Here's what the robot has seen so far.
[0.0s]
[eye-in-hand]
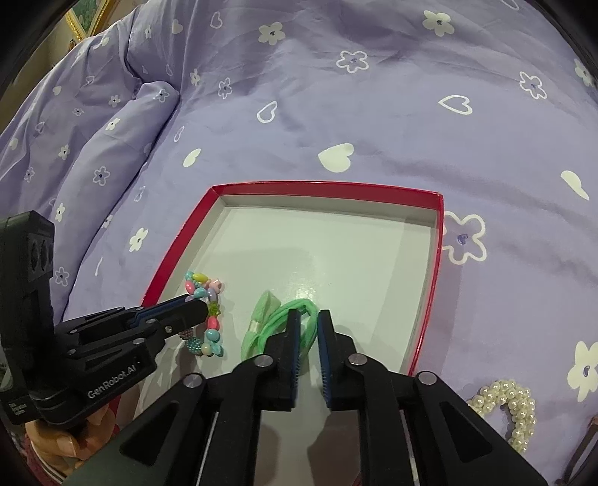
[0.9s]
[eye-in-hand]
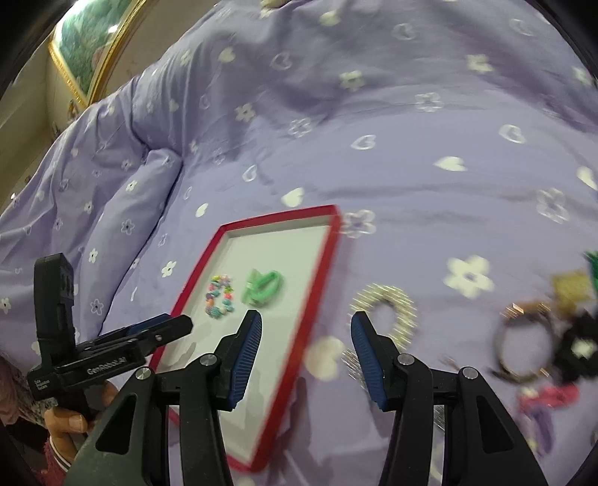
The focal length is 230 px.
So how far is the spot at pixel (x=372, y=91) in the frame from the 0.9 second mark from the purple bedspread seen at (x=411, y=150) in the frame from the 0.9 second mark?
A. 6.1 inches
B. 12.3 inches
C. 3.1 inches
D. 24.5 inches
A.
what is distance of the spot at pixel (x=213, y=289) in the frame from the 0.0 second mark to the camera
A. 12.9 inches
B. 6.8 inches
B.
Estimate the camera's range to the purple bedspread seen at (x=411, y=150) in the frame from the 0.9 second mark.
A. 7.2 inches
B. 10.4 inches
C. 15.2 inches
B.
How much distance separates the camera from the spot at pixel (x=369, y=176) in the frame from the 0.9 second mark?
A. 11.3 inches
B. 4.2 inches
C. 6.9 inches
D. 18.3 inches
A.
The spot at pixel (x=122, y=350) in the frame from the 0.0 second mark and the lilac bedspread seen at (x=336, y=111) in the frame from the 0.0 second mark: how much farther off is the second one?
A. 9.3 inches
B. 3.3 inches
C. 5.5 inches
C.
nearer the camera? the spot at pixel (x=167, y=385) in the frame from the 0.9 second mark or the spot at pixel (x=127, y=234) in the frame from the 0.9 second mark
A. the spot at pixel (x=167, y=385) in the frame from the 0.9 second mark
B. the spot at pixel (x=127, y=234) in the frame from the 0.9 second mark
A.
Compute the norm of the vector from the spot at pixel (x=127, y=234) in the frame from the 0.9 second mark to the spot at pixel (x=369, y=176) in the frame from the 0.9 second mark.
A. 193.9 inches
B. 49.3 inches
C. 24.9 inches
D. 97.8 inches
C.
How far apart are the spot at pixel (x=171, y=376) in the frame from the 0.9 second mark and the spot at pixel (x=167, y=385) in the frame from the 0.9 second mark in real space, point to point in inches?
0.2 inches
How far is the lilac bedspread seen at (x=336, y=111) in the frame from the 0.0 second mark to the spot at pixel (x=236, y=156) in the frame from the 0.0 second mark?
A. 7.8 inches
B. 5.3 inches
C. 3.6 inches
B.
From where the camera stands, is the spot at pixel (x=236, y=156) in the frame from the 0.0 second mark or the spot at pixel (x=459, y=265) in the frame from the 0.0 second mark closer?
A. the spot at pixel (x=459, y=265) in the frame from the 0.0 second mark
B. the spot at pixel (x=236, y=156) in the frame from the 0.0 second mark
A.
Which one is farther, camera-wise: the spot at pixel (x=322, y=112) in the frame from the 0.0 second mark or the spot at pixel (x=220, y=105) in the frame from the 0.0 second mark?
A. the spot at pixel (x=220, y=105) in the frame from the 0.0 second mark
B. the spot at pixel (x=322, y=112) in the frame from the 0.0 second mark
A.
